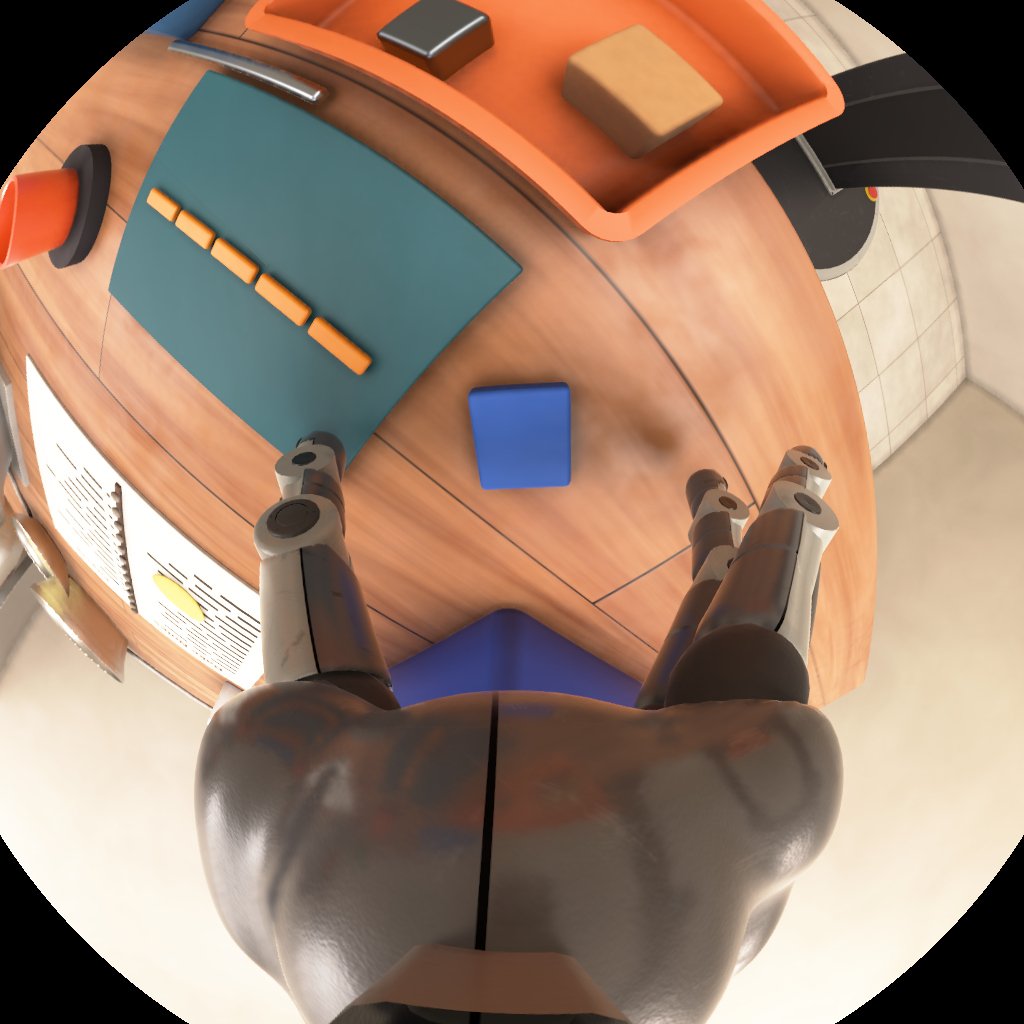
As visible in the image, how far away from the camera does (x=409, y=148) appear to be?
9.8 centimetres

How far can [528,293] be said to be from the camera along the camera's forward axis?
0.142 meters

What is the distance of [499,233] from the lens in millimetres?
125

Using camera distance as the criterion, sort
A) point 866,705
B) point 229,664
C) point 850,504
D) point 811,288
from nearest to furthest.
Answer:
point 811,288, point 850,504, point 229,664, point 866,705

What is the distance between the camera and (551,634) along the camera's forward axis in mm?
275

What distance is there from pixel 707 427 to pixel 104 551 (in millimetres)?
701

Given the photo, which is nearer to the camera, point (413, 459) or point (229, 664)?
point (413, 459)

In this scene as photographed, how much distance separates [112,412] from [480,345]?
1.082 feet

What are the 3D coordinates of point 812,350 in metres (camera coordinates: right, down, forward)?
(0.166, -0.089, 0.140)

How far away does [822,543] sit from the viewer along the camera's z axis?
70 mm

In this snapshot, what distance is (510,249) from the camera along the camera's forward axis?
130mm

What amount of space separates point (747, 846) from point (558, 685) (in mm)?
240

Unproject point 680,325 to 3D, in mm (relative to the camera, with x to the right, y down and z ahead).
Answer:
(80, -88, 145)

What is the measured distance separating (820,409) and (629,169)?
0.561 feet

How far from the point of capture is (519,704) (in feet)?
0.118

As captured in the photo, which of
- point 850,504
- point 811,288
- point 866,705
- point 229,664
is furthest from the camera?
point 866,705

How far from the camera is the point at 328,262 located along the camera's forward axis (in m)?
0.121

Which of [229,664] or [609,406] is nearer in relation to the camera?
[609,406]

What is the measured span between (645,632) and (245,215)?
395 mm

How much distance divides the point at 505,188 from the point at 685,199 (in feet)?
0.251

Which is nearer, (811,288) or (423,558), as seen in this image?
(811,288)

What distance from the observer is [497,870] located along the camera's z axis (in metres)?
0.017

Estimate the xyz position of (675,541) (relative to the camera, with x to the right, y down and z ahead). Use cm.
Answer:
(10.9, 2.0, 22.5)
